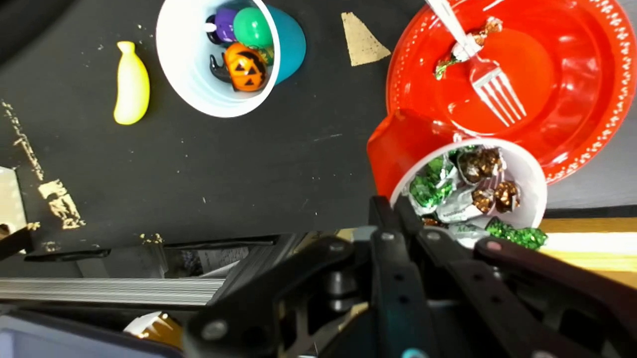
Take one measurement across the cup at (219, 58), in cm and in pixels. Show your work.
True size ≈ 12.9 cm
Opposite edges: (159, 58), (303, 58)
Size in the image = 303 - 159 = 144 px
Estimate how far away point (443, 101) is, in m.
0.346
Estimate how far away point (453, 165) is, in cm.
18.5
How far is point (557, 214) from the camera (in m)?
0.364
